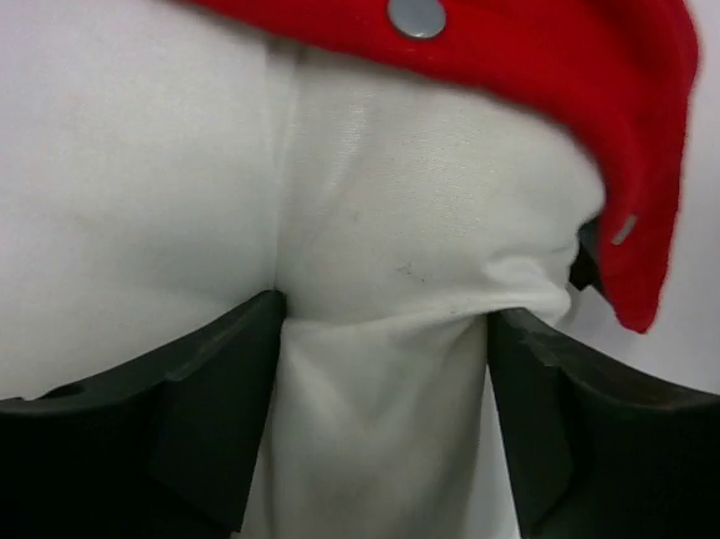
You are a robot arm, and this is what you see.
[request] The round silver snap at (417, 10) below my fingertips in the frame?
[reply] No.
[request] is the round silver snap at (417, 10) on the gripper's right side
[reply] Yes
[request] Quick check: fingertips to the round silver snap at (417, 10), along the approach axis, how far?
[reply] The round silver snap at (417, 10): 4.9 cm.
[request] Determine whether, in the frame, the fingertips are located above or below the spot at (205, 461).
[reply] In the frame, the fingertips are above the spot at (205, 461).
